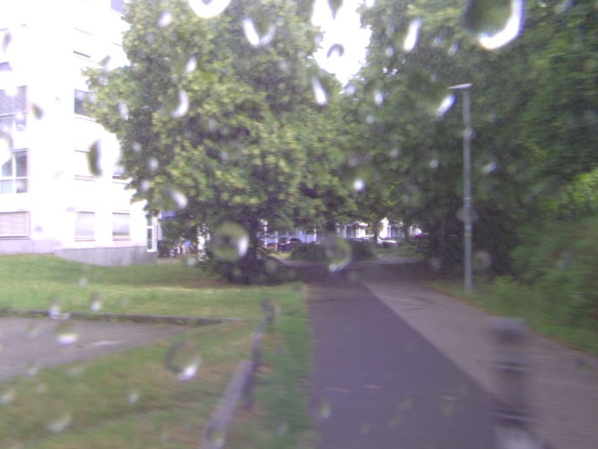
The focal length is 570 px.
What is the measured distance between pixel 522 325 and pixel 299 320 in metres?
3.48

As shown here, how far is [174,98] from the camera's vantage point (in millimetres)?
15574

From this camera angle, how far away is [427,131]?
15.8 meters

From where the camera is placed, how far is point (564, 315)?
889 cm

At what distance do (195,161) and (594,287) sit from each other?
9.65m

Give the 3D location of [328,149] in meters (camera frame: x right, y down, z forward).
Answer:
(0.81, -2.00, 16.05)

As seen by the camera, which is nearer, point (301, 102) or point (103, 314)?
point (103, 314)

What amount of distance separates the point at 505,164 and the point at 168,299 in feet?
29.7

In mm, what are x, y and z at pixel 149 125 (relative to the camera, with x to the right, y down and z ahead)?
(-4378, -2770, 16432)

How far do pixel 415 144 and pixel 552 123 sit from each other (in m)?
4.87

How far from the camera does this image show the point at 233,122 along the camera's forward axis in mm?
14616

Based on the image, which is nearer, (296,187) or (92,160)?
(296,187)

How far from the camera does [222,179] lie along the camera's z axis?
1393 cm

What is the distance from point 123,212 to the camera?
3187cm

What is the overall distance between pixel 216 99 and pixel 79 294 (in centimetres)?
569

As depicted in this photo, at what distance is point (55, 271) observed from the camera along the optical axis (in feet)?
70.3

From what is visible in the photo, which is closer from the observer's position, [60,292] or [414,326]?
[414,326]

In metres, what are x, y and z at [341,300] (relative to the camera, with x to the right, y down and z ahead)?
(0.94, 1.63, 12.86)

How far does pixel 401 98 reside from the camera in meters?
15.5

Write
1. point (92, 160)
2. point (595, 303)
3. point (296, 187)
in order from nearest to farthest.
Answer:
point (595, 303) < point (296, 187) < point (92, 160)

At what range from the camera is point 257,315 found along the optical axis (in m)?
9.44

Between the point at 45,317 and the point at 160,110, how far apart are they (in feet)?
24.5

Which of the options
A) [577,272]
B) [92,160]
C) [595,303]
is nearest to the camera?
[595,303]
